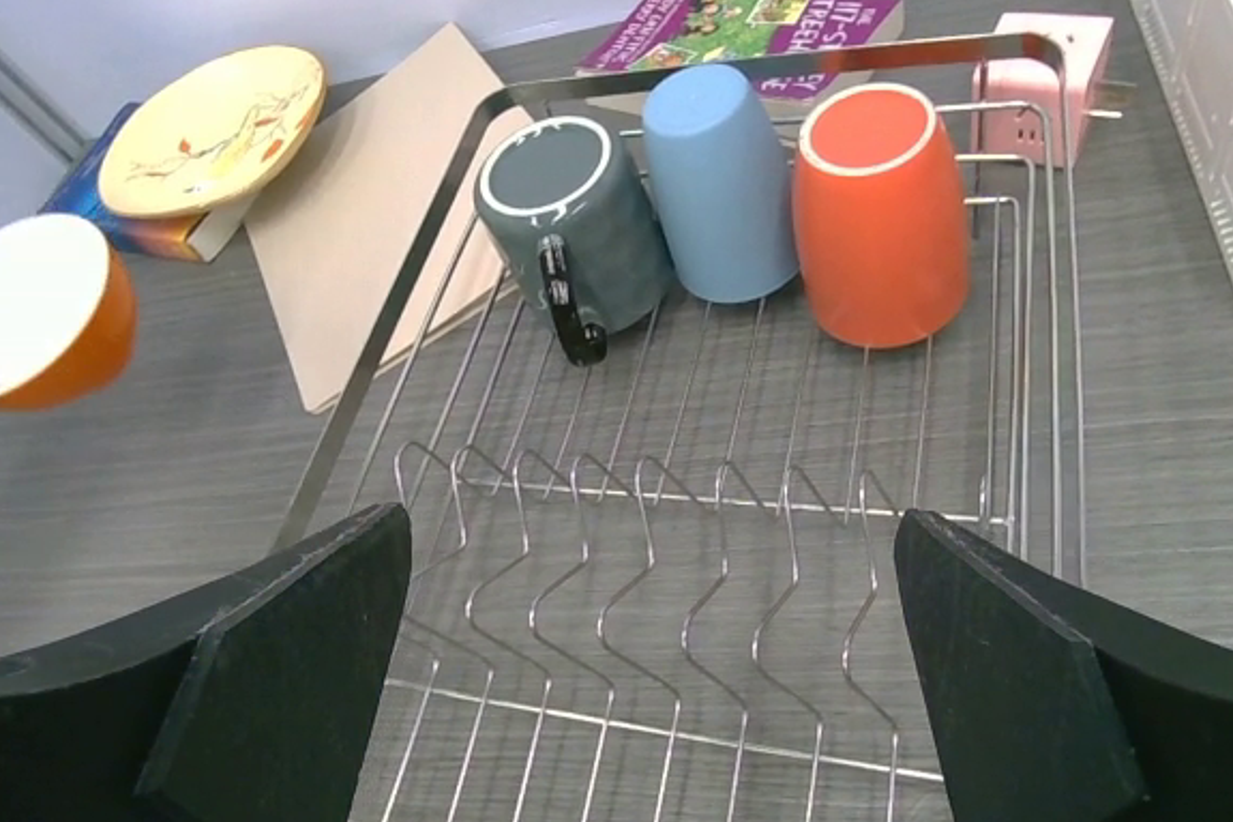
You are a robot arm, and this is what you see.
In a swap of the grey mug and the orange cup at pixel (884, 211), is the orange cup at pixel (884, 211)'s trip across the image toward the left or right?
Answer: left
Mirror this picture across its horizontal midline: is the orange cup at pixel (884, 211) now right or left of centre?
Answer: right
